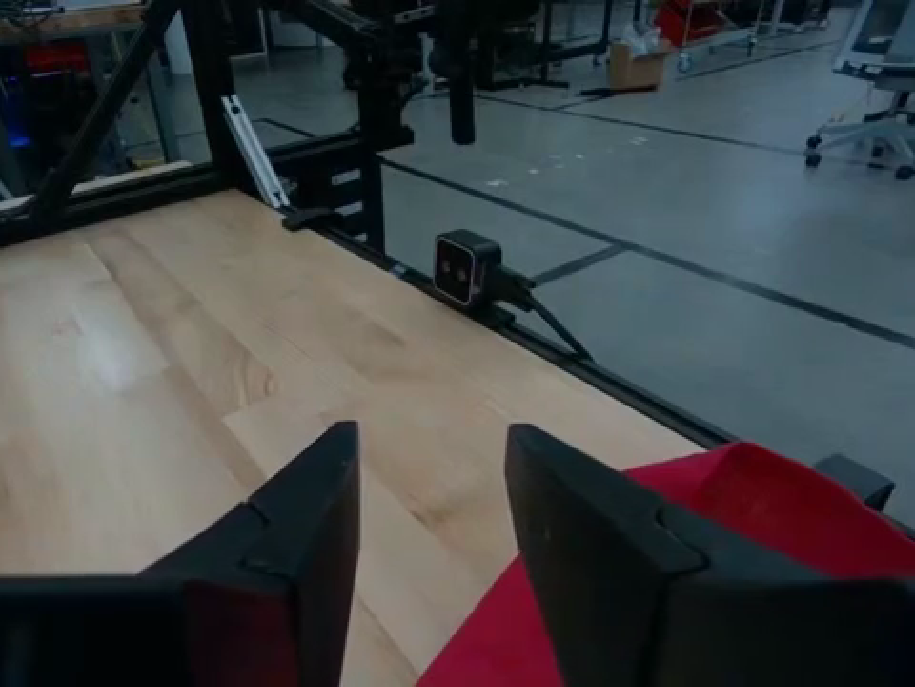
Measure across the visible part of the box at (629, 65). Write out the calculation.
Actual size ≈ 34.3 cm
Edges: (608, 67), (663, 64)
Size in pixels = √((663 − 608)² + (67 − 64)²) = 55 px
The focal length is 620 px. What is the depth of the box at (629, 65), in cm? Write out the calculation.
Depth = focal length × actual size ÷ size in pixels = 620 × 34.3 ÷ 55 = 386.7 cm
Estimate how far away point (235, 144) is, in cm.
74.6
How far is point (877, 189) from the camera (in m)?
2.45
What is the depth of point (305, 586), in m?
0.06
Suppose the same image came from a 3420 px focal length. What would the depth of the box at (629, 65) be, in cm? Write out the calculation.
Depth = focal length × actual size ÷ size in pixels = 3420 × 34.3 ÷ 55 = 2132.8 cm
